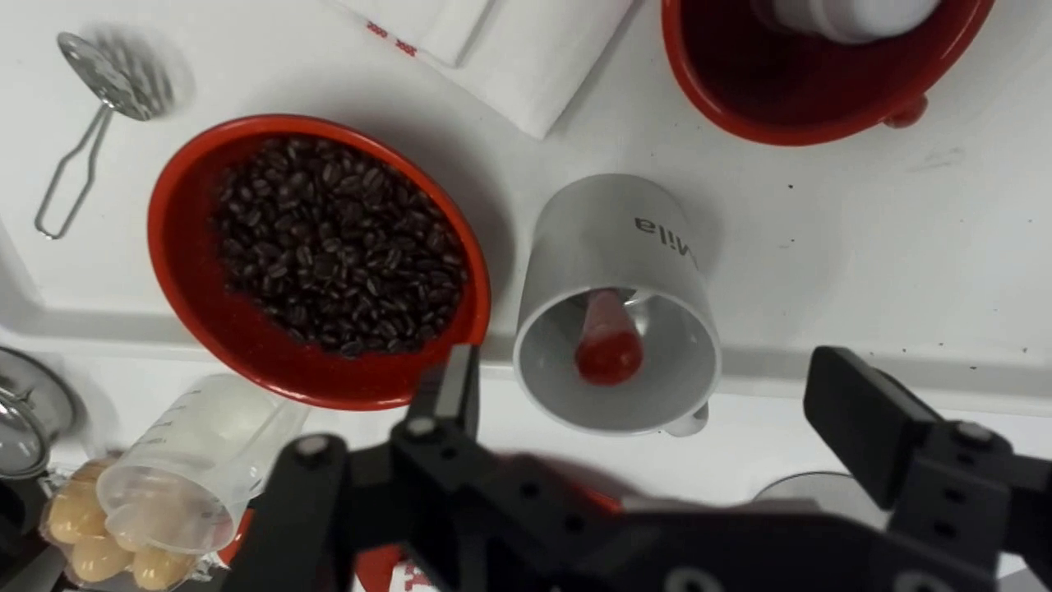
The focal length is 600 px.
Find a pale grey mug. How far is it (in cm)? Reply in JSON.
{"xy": [609, 226], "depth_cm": 25.1}
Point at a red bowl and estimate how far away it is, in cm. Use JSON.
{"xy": [184, 247], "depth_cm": 29.7}
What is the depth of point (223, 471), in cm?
33.9
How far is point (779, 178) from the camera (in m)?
0.287
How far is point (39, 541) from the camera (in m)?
1.126
